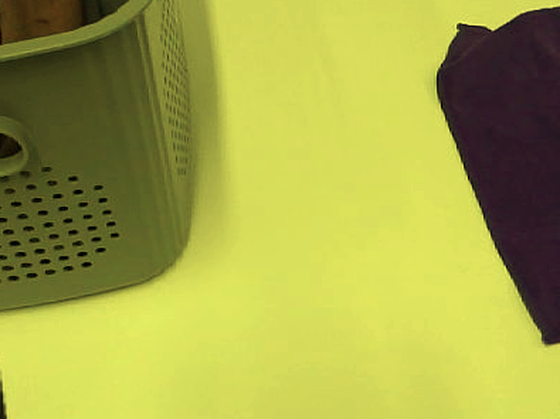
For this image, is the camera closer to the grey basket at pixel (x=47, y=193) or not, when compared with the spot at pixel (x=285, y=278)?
yes
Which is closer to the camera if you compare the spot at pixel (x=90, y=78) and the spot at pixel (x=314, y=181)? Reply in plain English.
The spot at pixel (x=90, y=78) is in front.
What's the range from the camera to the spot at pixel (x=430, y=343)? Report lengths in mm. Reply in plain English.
Roughly 411 millimetres from the viewpoint.
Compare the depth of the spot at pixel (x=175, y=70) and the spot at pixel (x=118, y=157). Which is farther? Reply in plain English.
The spot at pixel (x=175, y=70) is further away.
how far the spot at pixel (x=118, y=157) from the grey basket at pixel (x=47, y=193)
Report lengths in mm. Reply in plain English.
I'd say 41 millimetres.
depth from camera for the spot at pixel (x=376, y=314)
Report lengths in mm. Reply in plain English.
Maybe 425 millimetres.
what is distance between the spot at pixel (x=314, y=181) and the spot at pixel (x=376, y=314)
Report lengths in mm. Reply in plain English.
Just about 120 millimetres.
